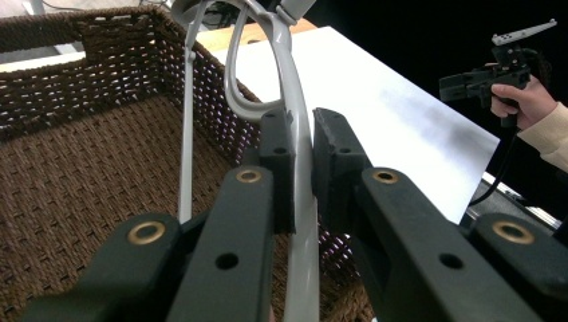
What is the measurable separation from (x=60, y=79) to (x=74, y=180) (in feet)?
0.378

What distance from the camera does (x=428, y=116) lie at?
24.45 inches

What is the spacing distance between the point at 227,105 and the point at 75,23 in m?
0.170

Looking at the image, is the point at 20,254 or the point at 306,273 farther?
the point at 20,254

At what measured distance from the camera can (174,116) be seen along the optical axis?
0.400 metres

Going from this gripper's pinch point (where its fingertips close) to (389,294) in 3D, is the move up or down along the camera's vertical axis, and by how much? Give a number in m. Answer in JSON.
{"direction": "down", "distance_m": 0.035}

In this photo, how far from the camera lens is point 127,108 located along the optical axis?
0.383 m

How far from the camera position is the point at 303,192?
0.330 feet

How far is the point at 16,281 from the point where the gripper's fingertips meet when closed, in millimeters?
269

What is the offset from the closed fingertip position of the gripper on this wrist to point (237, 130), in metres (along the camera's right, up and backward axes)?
(-0.058, 0.030, -0.225)

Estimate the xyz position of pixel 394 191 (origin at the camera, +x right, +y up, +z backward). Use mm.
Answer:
(28, -8, -74)

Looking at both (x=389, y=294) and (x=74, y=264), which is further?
(x=74, y=264)

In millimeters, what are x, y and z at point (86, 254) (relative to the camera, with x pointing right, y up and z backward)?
(-177, -83, -258)

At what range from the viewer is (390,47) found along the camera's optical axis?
2.946 ft

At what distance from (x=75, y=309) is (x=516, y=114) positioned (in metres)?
0.667

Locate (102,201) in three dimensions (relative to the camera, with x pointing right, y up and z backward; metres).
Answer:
(-0.184, -0.041, -0.292)

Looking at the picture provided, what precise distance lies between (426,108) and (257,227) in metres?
0.681

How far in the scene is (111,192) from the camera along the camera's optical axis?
0.992 feet

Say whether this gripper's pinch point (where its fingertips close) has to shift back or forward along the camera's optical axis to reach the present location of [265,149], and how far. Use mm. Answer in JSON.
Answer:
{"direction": "back", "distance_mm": 18}

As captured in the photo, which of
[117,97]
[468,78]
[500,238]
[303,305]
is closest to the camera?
[500,238]

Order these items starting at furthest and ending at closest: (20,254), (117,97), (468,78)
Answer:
(468,78) → (117,97) → (20,254)

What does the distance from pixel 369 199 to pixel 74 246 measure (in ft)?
0.942

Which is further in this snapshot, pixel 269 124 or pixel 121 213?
pixel 121 213

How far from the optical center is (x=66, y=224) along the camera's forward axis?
0.882 feet

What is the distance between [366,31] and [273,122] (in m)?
0.943

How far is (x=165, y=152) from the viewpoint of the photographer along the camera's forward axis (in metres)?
0.355

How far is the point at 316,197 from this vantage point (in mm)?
102
